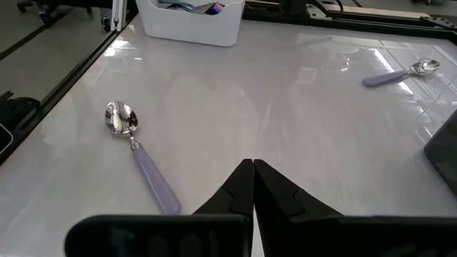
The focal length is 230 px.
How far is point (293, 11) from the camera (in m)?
0.527
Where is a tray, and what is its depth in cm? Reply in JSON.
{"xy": [193, 20], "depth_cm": 39.2}
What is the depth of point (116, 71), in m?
0.359
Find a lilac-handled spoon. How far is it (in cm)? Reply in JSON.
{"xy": [139, 154], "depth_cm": 25.3}
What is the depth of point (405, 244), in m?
0.035
